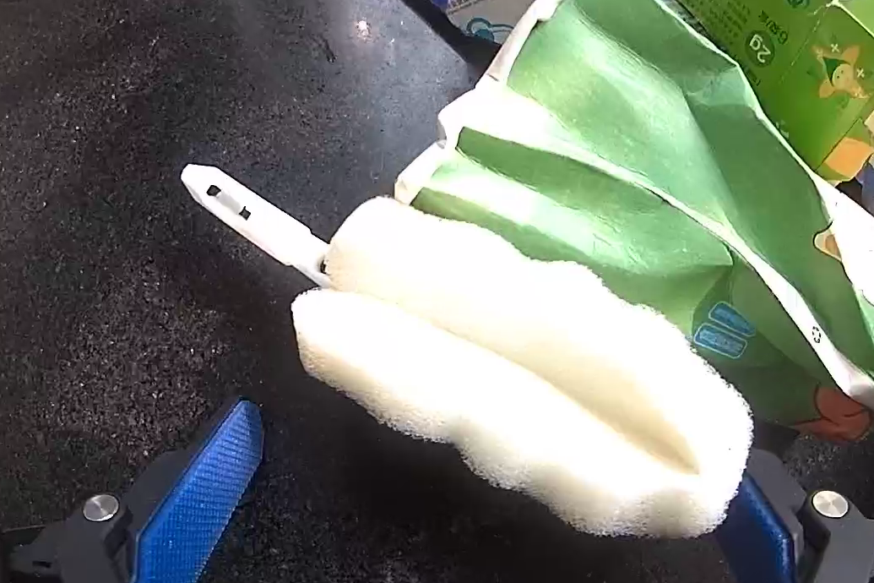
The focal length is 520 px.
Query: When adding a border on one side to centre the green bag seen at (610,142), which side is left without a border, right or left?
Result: Left.
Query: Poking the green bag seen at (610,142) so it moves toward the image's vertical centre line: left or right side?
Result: Right.
